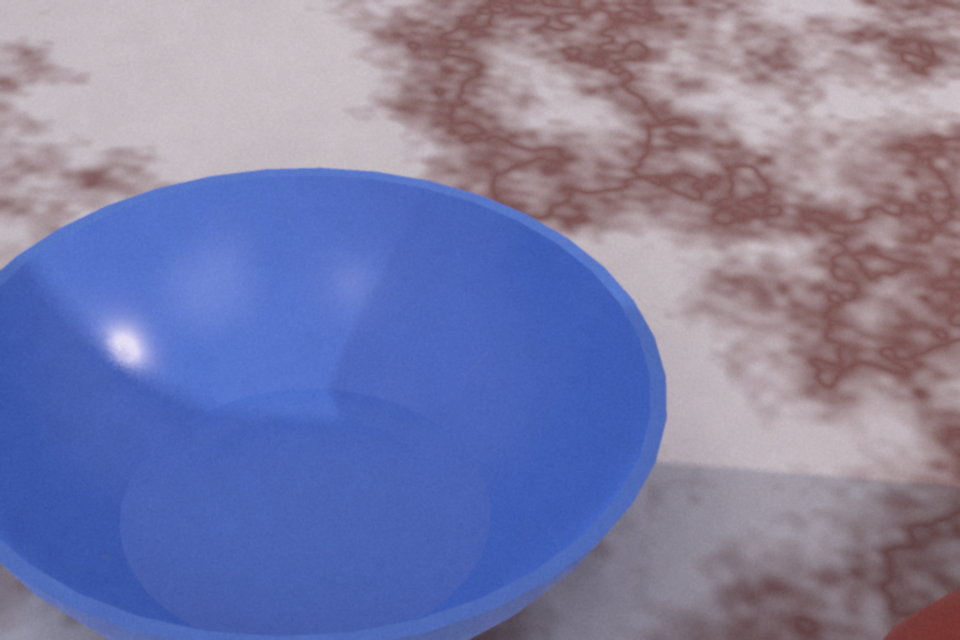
Input: Taking the bowl located at (x=314, y=410) as the closer one, how much farther is point (x=516, y=196)? Tell me briefly.
Output: About 7.2 cm.
Input: Taking point (x=322, y=568) as the closer one, how much farther is point (x=849, y=311)? Tell me briefly.
Output: About 7.5 cm.
Input: Taking point (x=287, y=244) as the closer one, how much farther is point (x=97, y=149)? Tell me briefly.
Output: About 7.5 cm.
